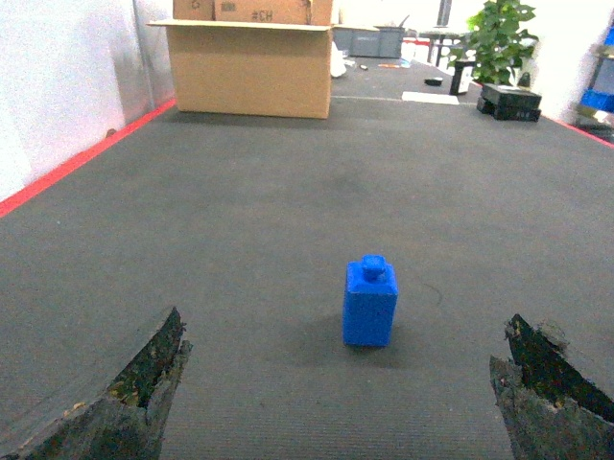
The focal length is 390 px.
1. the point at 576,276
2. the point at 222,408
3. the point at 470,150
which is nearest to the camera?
the point at 222,408

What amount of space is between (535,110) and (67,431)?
146.6 cm

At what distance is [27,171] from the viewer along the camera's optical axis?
27.97 inches

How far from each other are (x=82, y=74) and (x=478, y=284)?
91.9cm

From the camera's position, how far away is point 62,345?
14.90 inches

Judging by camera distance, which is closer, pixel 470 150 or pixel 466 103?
pixel 470 150

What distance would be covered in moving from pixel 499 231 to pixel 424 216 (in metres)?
0.117

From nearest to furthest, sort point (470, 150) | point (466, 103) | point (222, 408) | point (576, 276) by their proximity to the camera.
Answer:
point (222, 408), point (576, 276), point (470, 150), point (466, 103)

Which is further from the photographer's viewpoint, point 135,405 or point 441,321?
point 441,321

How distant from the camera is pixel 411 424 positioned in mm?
323

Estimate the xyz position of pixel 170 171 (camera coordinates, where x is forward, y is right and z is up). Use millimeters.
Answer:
(778, -293, 138)

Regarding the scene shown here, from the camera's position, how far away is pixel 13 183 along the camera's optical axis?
2.236ft

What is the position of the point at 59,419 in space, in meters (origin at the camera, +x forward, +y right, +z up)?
(0.061, -0.040, -0.028)

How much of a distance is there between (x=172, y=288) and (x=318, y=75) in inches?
33.57

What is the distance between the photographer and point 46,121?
0.753 m

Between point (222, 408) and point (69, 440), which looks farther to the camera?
point (222, 408)

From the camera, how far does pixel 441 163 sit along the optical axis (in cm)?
87.9

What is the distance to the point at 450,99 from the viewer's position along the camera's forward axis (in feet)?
5.046

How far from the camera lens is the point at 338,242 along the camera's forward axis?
557 mm

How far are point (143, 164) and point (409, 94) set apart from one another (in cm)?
116.2

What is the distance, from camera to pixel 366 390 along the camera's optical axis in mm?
347

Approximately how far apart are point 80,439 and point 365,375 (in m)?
0.323

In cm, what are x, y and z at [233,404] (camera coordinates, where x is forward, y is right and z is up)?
(33.1, -7.1, -14.2)
